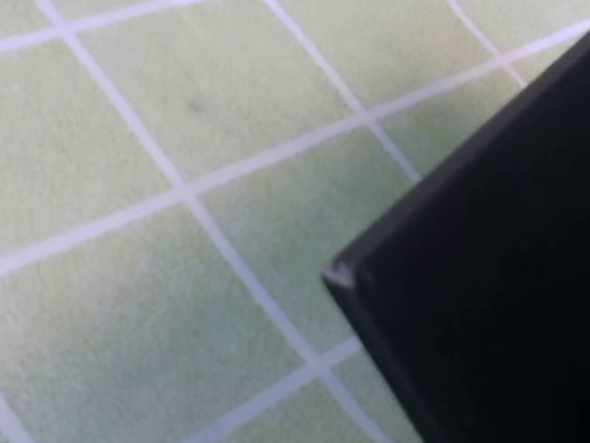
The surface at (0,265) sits 0.16 metres from the camera.
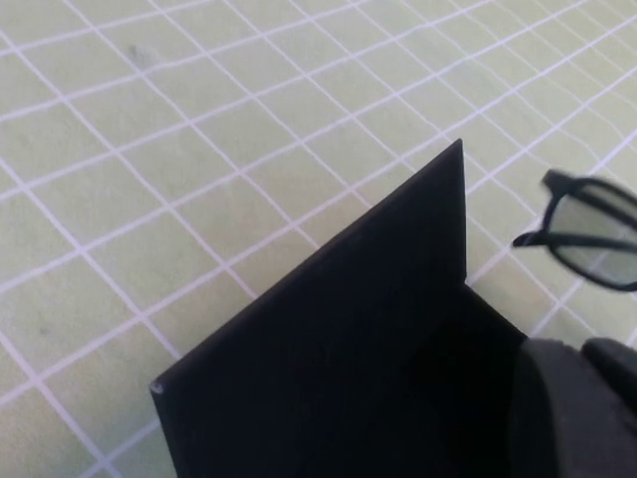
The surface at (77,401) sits 0.26 metres from the camera.
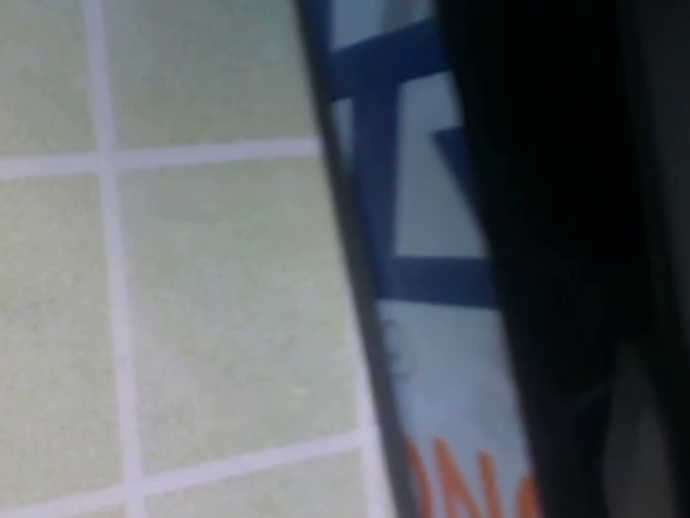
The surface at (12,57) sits 0.15 metres from the camera.
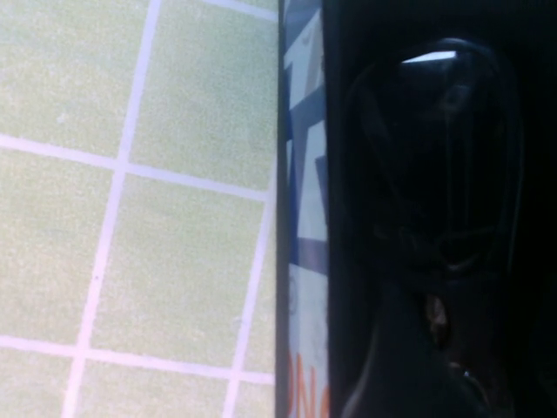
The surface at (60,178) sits 0.14 metres from the camera.
